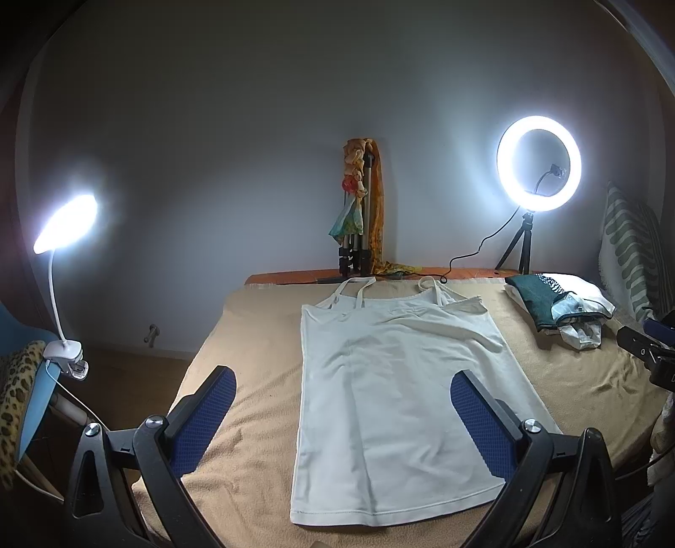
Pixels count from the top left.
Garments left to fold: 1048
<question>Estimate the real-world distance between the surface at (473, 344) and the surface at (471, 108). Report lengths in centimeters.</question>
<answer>About 60.5 centimetres</answer>
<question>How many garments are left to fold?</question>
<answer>1048 garments</answer>
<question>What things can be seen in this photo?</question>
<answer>A strappy garment laid on a covered surface, two lit lamps, a pile of folded items, a striped cushion, a colorful scarf-like cloth and black gripper jaws.</answer>
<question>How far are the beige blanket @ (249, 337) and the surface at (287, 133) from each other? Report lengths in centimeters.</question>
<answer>About 49.8 centimetres</answer>
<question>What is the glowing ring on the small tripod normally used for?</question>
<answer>Lighting for photos or videos</answer>
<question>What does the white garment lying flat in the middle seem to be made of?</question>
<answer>Soft, thin fabric</answer>
